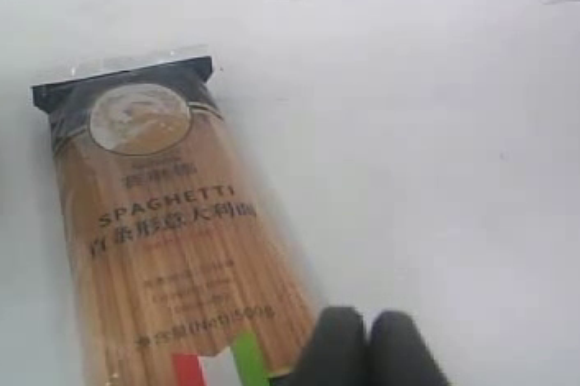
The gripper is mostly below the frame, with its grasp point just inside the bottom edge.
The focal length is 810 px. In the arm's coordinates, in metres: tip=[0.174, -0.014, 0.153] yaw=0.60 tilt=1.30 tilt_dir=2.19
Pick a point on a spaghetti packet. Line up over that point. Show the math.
Spaghetti packet: at (163, 257)
Spot straight below the gripper: below the picture
Offset right in the picture ≈ -0.090 m
Offset up in the picture ≈ 0.167 m
Picture right, in the arm's axes = (cos(yaw), sin(yaw)) = (cos(0.60), sin(0.60)) = (0.825, 0.565)
Picture up, in the arm's axes = (-sin(yaw), cos(yaw)) = (-0.565, 0.825)
Move = offset right * picture right + offset up * picture up = -0.090 * (0.825, 0.565) + 0.167 * (-0.565, 0.825) = (-0.169, 0.087) m
New position = tip + move = (0.174, -0.014) + (-0.169, 0.087) = (0.005, 0.073) m
Length of the move = sqrt((-0.169)^2 + 0.087^2) = 0.190 m
Lined up to begin with (within 0.02 m)? 0.190 >= 0.02, so no
